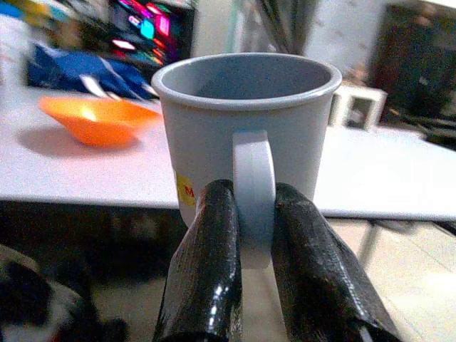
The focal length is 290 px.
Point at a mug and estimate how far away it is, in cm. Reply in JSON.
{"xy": [246, 114], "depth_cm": 9.8}
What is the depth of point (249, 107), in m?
0.095
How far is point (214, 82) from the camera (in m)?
0.164
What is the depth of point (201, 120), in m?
0.106
